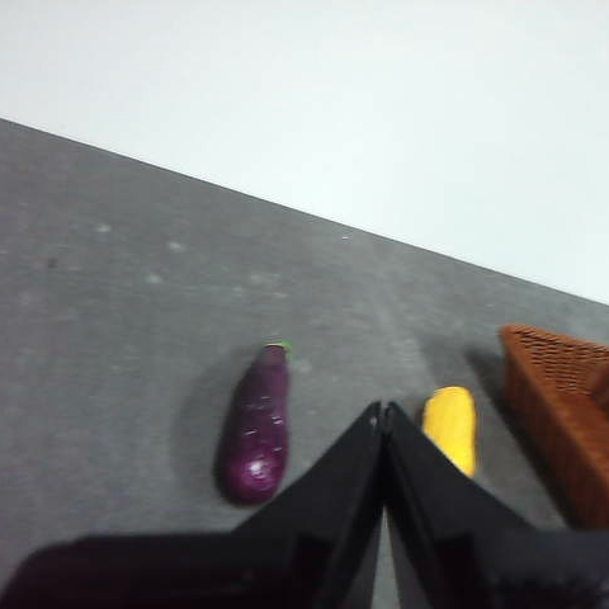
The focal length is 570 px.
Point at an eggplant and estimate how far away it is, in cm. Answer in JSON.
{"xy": [253, 451], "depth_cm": 33.2}
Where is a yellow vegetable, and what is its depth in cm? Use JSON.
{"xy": [447, 424], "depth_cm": 43.6}
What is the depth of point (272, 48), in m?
0.656
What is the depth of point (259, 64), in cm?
66.2
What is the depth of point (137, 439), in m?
0.348
